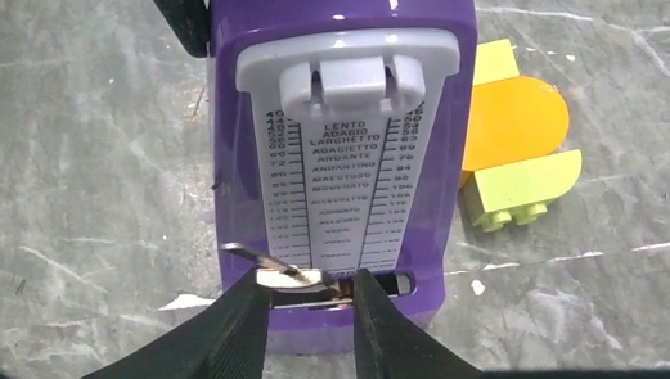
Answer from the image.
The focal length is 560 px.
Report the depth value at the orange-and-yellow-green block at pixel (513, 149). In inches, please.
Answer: Close to 9.7 inches.
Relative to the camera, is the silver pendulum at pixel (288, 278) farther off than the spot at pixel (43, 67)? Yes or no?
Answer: no
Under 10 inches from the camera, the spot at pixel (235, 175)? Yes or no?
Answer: yes
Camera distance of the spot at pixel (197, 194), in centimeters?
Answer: The depth is 28.2 centimeters.
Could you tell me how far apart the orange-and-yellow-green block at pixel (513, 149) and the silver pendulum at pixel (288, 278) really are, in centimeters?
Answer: Around 14.1 centimeters.
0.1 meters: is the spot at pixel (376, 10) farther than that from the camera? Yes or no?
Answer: no
